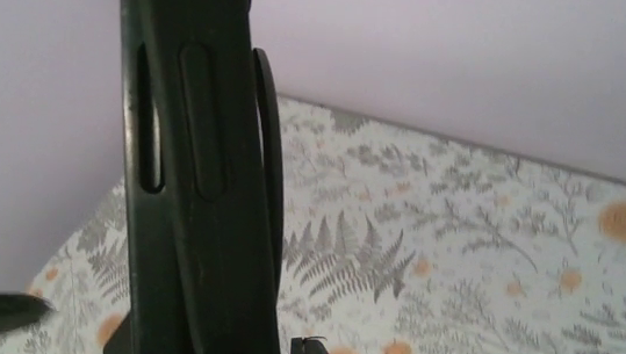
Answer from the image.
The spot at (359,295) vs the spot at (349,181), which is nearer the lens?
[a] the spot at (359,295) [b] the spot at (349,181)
a
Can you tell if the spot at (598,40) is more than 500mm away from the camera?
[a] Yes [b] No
b
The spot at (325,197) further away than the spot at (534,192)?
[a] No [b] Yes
b
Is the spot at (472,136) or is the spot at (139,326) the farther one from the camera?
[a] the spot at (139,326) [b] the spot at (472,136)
b
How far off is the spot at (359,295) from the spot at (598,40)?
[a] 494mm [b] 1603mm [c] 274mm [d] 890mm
c
